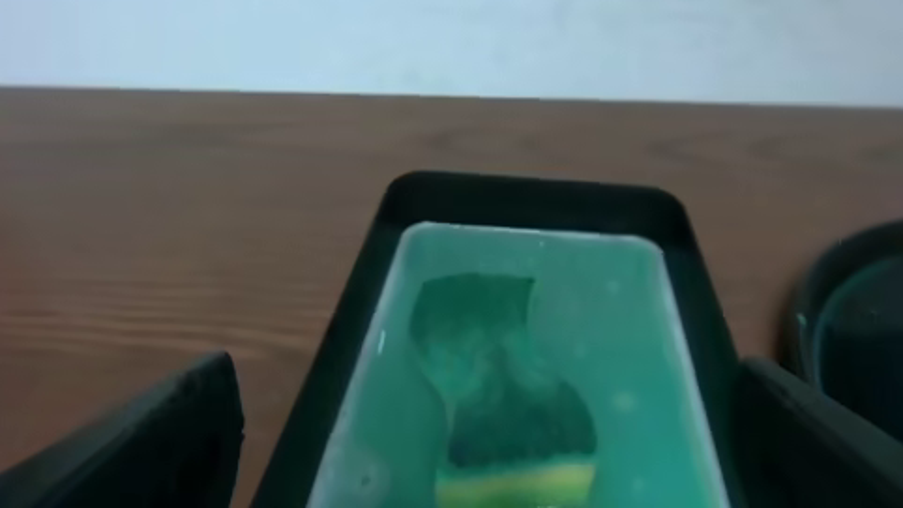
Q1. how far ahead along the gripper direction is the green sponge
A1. ~3.6 in

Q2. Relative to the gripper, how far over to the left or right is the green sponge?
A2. right by 0.6 in

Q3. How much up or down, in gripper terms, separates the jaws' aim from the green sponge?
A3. down by 5.2 in

